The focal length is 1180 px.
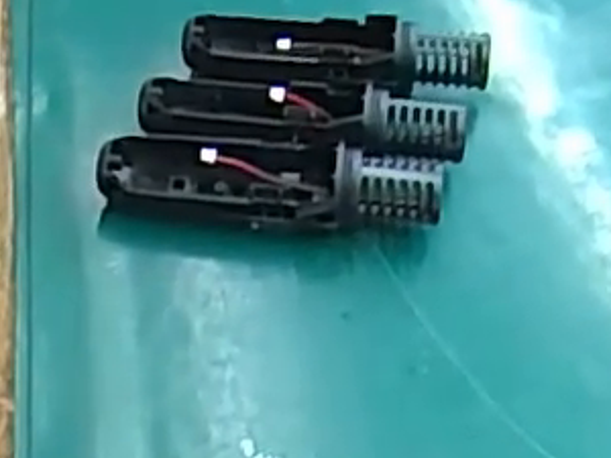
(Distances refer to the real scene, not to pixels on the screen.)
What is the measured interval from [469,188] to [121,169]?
0.426ft

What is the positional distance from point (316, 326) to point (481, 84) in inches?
5.16

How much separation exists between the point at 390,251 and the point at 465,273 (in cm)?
2.9

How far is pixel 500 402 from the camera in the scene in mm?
395

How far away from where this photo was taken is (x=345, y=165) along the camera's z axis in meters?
0.415

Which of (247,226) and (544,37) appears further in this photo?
(544,37)

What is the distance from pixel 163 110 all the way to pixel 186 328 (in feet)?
0.293

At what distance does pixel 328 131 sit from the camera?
43.4 centimetres

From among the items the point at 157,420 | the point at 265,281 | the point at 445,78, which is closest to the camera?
the point at 157,420

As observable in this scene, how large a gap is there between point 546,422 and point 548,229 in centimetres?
8.2

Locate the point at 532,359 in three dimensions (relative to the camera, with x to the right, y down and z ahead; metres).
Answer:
(0.078, 0.045, 0.405)

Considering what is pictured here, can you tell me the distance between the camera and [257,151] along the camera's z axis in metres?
0.433

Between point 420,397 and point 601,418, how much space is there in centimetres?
6.0

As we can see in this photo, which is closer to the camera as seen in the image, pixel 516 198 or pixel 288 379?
pixel 288 379

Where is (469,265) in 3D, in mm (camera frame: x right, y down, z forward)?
(60, 13, 430)

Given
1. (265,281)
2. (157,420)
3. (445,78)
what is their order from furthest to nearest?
(445,78), (265,281), (157,420)

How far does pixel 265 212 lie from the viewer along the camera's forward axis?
426 millimetres

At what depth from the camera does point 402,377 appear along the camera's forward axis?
397 mm

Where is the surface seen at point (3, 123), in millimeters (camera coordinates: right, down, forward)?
(-115, -41, 459)

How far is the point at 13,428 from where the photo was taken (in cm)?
38.4

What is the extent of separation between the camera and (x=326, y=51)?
0.470 metres

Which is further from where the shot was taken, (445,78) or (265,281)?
(445,78)

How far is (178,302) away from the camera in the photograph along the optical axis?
0.407 m
